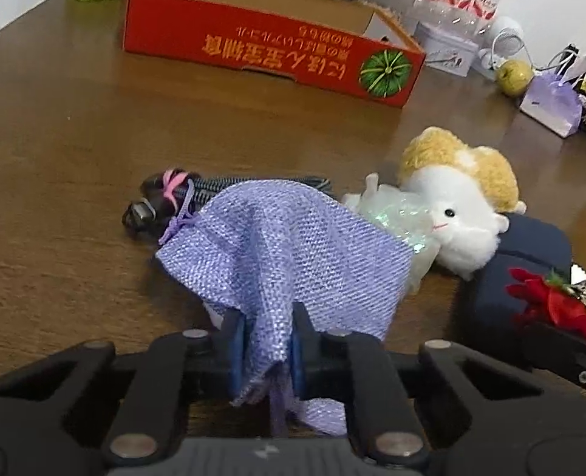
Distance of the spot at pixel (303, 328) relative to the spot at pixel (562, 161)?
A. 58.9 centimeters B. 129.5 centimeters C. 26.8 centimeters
A. 58.9 centimeters
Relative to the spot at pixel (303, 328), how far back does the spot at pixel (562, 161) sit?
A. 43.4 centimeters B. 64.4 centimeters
A. 43.4 centimeters
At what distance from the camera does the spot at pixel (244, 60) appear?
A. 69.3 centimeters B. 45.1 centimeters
B. 45.1 centimeters
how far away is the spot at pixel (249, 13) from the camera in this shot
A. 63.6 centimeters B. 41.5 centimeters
B. 41.5 centimeters
